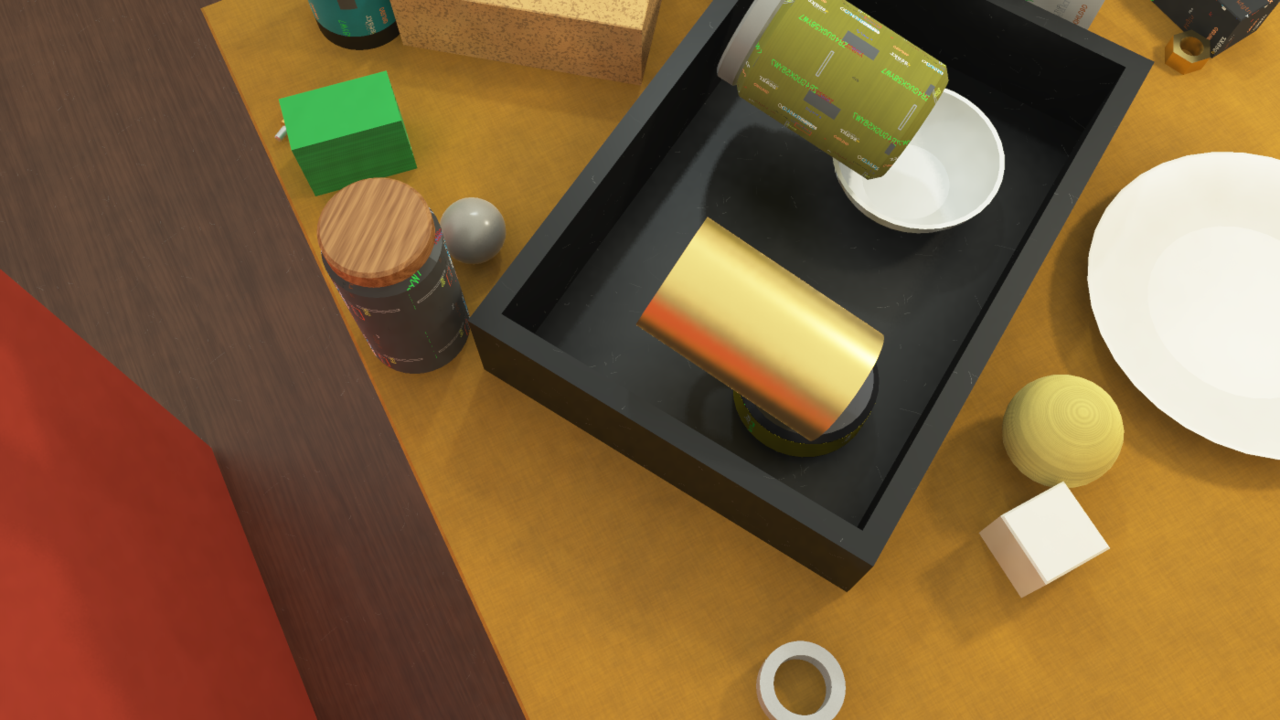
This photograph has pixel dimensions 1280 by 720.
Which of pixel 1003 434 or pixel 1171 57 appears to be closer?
pixel 1003 434

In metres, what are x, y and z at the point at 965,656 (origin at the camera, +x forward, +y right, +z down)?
(0.623, 0.186, 0.170)

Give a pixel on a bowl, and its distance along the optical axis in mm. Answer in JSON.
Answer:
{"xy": [934, 172], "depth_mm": 736}

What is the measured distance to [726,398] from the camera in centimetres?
67.8

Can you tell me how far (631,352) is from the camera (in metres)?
0.69

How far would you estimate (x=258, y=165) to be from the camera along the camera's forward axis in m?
1.58

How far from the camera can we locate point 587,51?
0.75 metres

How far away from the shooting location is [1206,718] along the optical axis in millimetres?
611

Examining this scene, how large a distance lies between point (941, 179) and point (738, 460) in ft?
0.90

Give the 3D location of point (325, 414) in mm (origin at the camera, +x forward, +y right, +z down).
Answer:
(1434, -414, 72)

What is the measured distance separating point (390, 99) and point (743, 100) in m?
0.24

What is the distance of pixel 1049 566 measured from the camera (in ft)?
1.96

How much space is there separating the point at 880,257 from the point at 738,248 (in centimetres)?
18.1

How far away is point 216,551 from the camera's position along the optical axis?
3.937 ft

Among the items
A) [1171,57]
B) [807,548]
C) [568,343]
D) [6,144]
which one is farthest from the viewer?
[6,144]

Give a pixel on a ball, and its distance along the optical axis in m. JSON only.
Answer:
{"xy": [473, 230], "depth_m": 0.679}

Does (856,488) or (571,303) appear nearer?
(856,488)

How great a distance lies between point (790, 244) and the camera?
0.72 metres

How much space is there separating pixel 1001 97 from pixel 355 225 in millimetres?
461
